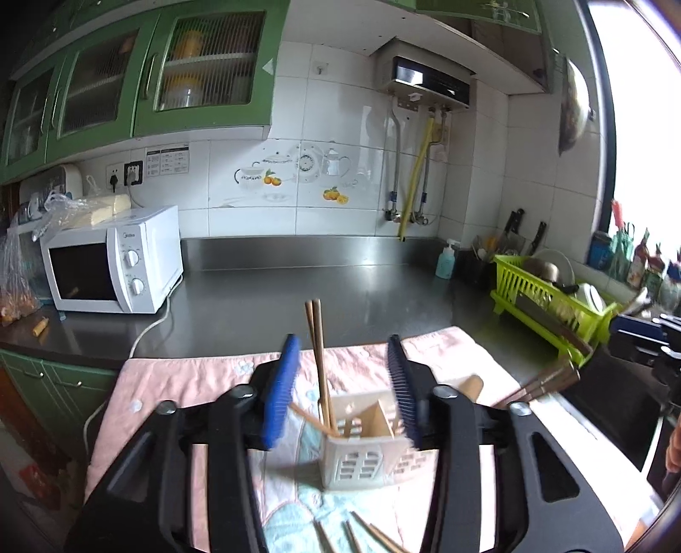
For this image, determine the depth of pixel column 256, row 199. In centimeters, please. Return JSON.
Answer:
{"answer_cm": 88.2}
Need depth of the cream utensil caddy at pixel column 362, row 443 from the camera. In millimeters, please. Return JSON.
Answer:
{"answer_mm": 194}
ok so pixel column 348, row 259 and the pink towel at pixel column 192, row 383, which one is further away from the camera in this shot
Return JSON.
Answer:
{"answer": "pixel column 348, row 259"}
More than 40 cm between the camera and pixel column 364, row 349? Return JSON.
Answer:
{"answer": true}
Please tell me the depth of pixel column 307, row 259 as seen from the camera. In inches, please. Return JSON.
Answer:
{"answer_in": 39.6}
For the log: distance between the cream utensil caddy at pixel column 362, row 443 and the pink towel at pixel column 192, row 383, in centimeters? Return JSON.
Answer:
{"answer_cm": 34.3}
